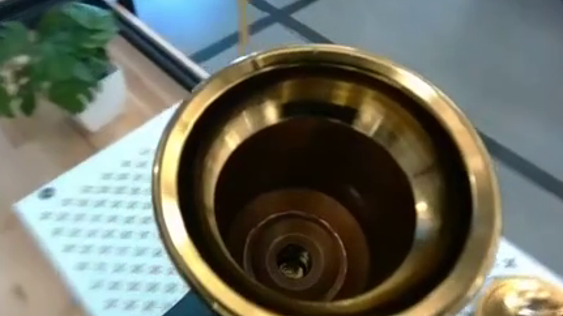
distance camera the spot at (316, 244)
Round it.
4 inches
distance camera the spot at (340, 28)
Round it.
83 inches
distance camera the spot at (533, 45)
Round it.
81 inches
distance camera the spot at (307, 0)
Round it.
89 inches
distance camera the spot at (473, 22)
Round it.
86 inches
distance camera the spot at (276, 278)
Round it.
3 inches
